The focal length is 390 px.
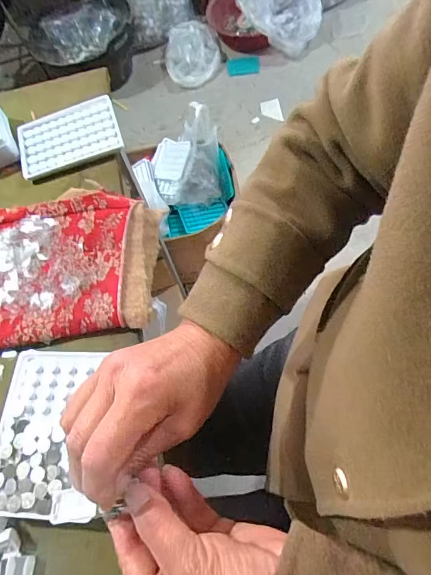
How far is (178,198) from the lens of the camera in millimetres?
971

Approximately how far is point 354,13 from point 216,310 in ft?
5.96

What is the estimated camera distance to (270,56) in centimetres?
157.1

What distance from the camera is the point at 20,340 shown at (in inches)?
15.24

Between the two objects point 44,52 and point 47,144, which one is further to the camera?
point 44,52

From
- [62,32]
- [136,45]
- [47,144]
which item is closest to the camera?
[47,144]

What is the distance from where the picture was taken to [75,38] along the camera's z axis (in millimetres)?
1499

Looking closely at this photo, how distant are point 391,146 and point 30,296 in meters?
0.36

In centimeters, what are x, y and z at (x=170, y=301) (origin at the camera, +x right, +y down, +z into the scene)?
(-10.9, 3.3, 95.7)

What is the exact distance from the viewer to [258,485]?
56.7cm

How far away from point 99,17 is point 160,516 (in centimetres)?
176.6

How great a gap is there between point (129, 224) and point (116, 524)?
282 mm

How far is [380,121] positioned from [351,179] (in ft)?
0.19

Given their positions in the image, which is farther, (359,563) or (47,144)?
(47,144)

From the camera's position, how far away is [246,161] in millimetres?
1332

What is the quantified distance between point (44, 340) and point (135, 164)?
717 millimetres

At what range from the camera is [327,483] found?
0.799 ft

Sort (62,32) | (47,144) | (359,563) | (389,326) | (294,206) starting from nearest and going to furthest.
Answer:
(389,326), (359,563), (294,206), (47,144), (62,32)

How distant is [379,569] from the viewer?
217 mm

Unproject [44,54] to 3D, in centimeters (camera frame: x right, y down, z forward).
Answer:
(-64.2, -87.7, 148.0)

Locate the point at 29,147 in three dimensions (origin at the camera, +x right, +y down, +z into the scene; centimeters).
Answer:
(-23.8, -17.9, 50.4)

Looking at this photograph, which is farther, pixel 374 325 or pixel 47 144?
pixel 47 144

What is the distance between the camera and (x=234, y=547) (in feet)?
0.72
